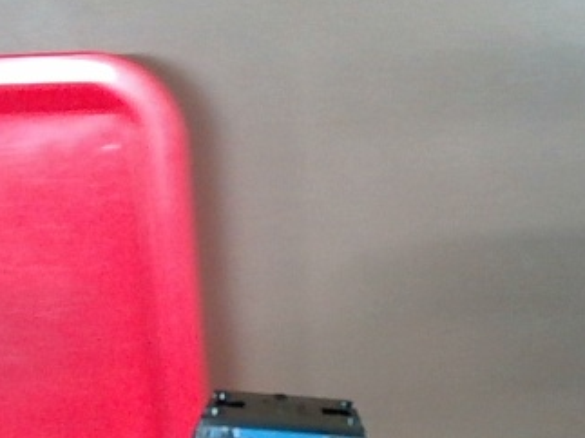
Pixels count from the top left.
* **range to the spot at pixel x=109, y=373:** 13.7 inches
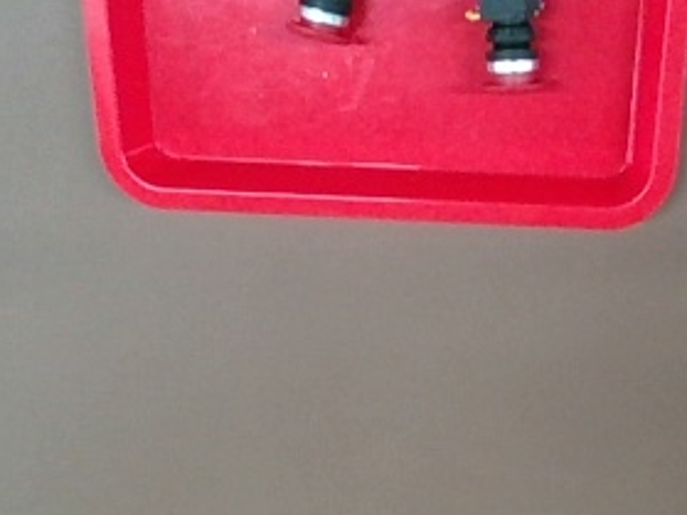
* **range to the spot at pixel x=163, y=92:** 23.4 inches
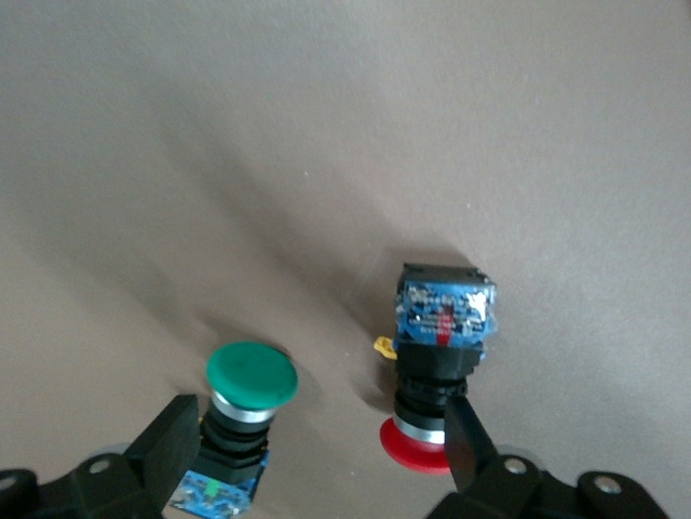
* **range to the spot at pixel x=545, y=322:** 7.0 inches
